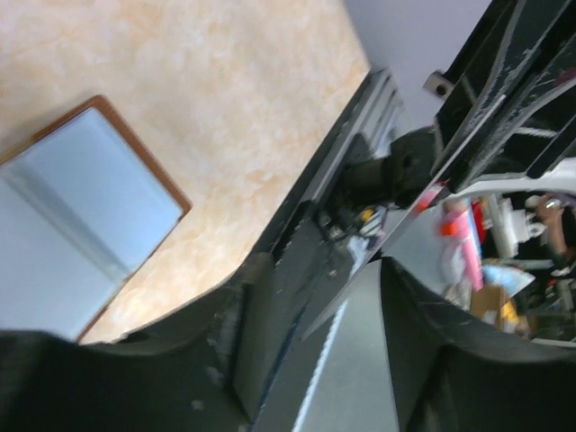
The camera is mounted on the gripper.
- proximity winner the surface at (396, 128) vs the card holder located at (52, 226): card holder located at (52, 226)
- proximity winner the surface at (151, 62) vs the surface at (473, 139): surface at (473, 139)
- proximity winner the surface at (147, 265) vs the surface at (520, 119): surface at (520, 119)
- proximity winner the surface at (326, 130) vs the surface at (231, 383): surface at (231, 383)
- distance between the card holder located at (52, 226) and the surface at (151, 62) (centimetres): 15
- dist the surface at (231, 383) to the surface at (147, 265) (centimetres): 22
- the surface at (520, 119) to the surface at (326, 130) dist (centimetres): 40
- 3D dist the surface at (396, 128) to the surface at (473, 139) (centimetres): 61
